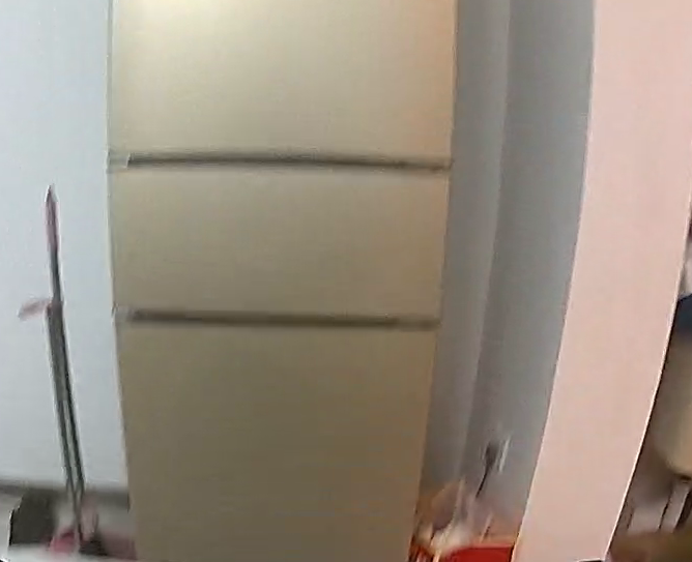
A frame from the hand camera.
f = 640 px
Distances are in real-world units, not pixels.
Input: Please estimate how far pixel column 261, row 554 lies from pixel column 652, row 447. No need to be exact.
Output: 0.89 m.
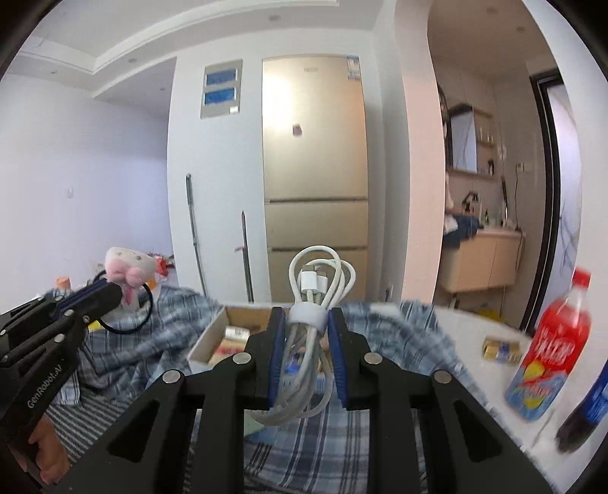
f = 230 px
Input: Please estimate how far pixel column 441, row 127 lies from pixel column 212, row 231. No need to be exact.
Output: 1.75 m.
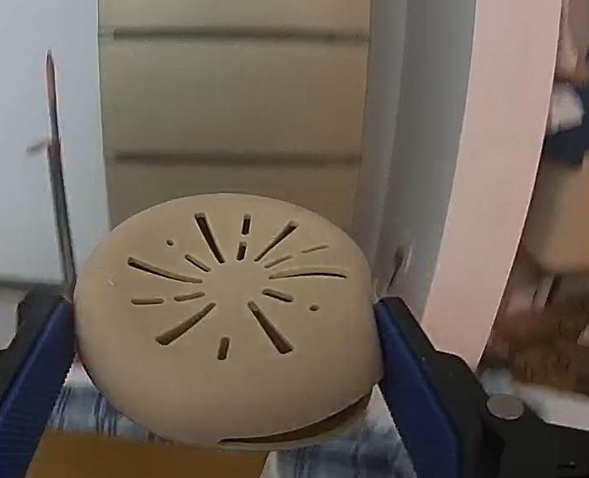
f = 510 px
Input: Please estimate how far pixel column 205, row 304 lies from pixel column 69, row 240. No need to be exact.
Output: 1.26 m.
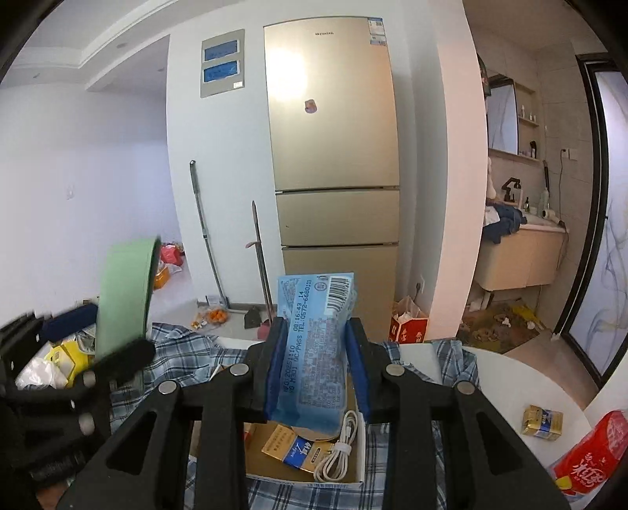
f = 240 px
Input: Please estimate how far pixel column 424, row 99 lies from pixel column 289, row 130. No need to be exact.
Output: 0.82 m.
